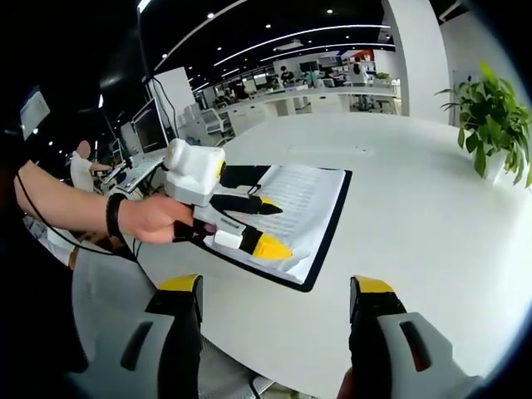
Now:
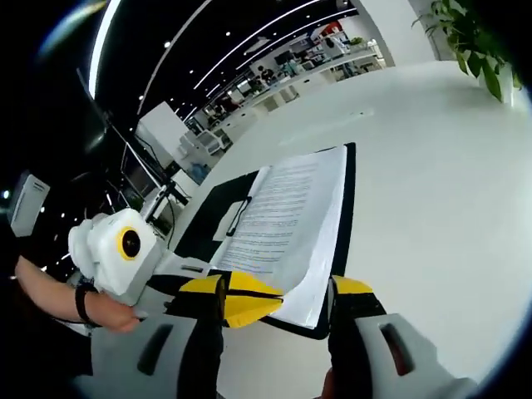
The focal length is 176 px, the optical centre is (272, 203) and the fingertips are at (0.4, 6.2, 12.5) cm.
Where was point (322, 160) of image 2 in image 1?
[325, 176]
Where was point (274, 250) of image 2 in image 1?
[283, 229]
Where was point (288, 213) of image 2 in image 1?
[294, 206]
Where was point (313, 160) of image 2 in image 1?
[318, 174]
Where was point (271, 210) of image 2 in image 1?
[280, 200]
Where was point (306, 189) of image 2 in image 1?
[310, 194]
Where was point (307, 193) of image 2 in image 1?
[310, 197]
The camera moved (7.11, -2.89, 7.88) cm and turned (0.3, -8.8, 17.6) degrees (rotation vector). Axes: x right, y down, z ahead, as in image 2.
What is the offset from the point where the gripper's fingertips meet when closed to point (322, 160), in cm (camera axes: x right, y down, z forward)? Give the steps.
In image 1: (325, 176)
Lens distortion: small
Without the rotation = (325, 176) rotated by (-0.3, 8.8, -17.6) degrees = (344, 156)
Shift in x = 344 - 322 = 22 px
Pixels from centre = 344 - 272 = 72 px
Depth = (focal length * move right - pixels from centre * move ahead) / shift = (176 * 7.11 - 72 * 7.88) / 22 = (1251.36 - 567.36) / 22 = 684 / 22 = 31.1 cm
Right of the camera ≈ 9.3 cm
Down from the camera ≈ -8.1 cm
From the fingertips = (right, down, depth) - fingertips = (9.3, -8.1, 31.1) - (0.4, 6.2, 12.5) = (8.9, -14.3, 18.6) cm
Between the fingers? no
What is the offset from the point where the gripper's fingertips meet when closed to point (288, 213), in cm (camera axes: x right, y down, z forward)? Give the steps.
In image 1: (294, 206)
Lens distortion: small
Without the rotation = (294, 206) rotated by (-0.3, 8.8, -17.6) degrees = (322, 196)
Shift in x = 322 - 288 = 34 px
Pixels from centre = 322 - 272 = 50 px
Depth = (focal length * move right - pixels from centre * move ahead) / shift = (176 * 7.11 - 50 * 7.88) / 34 = (1251.36 - 394) / 34 = 857.36 / 34 = 25.2 cm
Right of the camera = (x - centre x) * depth / focal length = (288 - 272) * 25.2 / 176 = 2.3 cm
Down from the camera = (y - centre y) * depth / focal length = (213 - 203) * 25.2 / 176 = 1.4 cm
From the fingertips = (right, down, depth) - fingertips = (2.3, 1.4, 25.2) - (0.4, 6.2, 12.5) = (1.9, -4.8, 12.7) cm
Between the fingers? no
